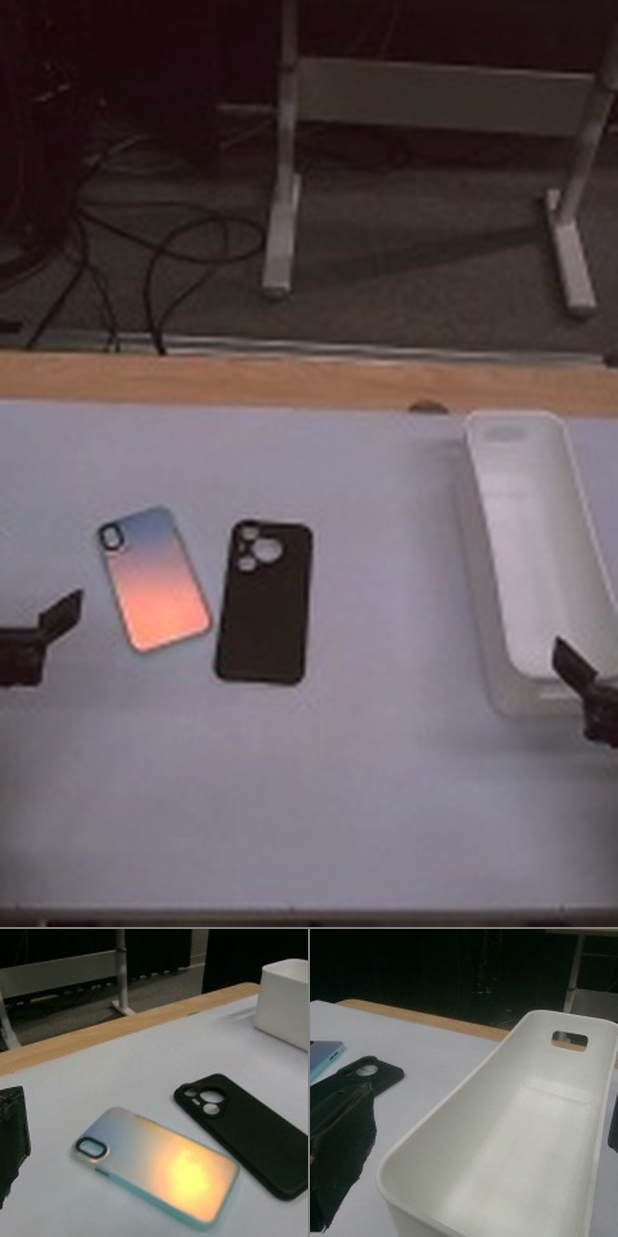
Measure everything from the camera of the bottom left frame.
> Can you tell how far the case seen at <159, 1164> is from the camera, in cm?
26.5 centimetres
> how long is the thing, the case seen at <159, 1164>
(in cm)
14.5 centimetres
